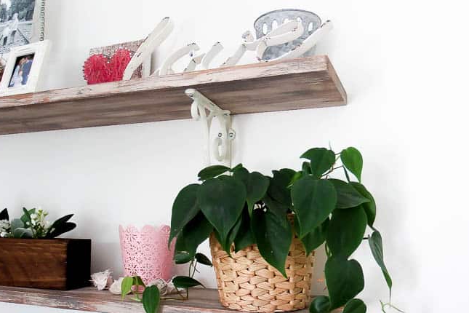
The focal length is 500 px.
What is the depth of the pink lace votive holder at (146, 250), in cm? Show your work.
Edges: (146, 224), (146, 284)
Real size ≈ 10.8 cm
Apparent size = 284 − 224 = 60 px
Depth = focal length × real size / apparent size = 500 × 10.8 / 60 = 90.0 cm
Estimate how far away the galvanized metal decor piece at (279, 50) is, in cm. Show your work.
Edges: (255, 37), (321, 18)
Real size ≈ 11.5 cm
Apparent size = √((321 − 255)² + (37 − 18)²) = 69 px
Depth = focal length × real size / apparent size = 500 × 11.5 / 69 = 83.3 cm
